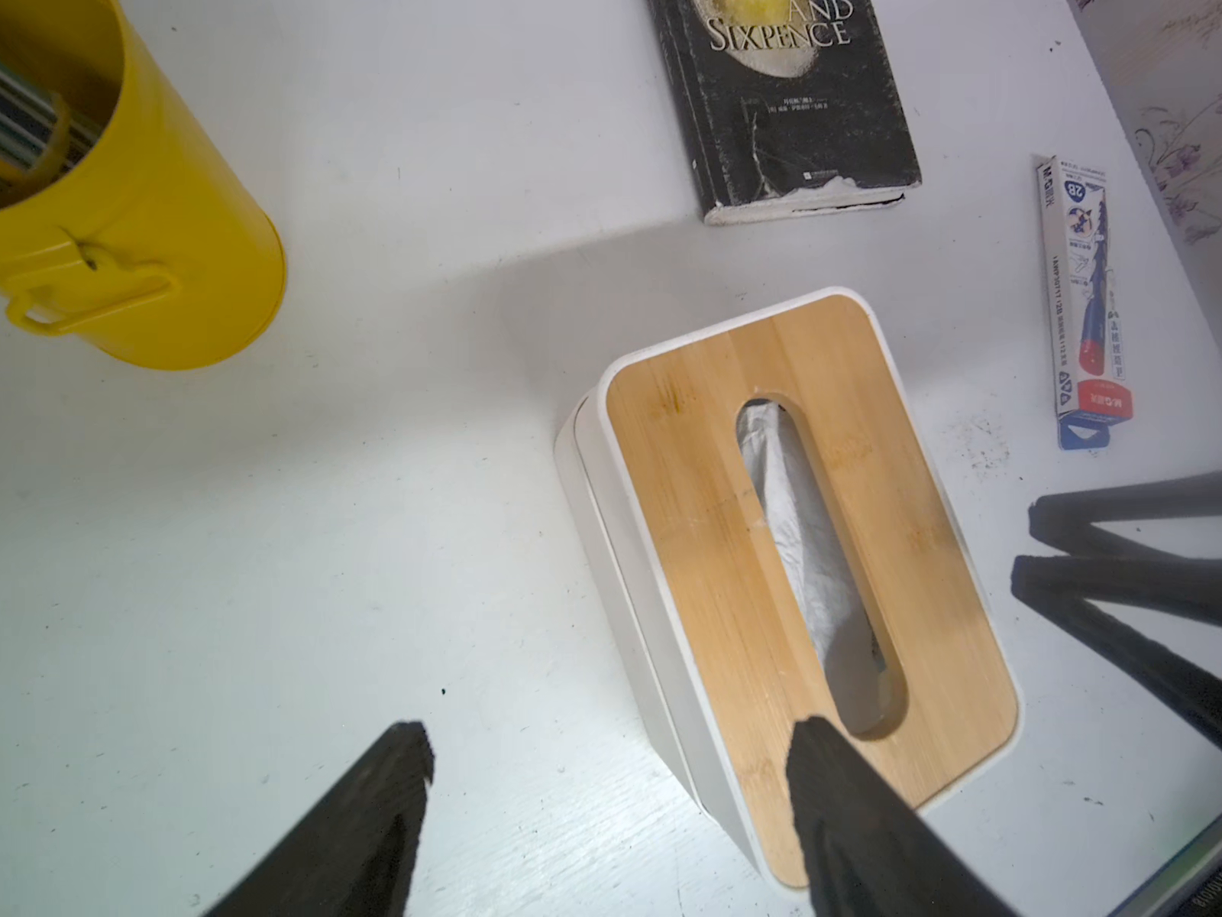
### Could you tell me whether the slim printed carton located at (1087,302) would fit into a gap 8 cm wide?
yes

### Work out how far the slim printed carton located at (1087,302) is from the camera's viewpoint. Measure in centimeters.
35.9 cm

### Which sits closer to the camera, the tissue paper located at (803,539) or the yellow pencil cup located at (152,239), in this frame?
the yellow pencil cup

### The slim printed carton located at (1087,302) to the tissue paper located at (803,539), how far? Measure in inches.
12.6 in

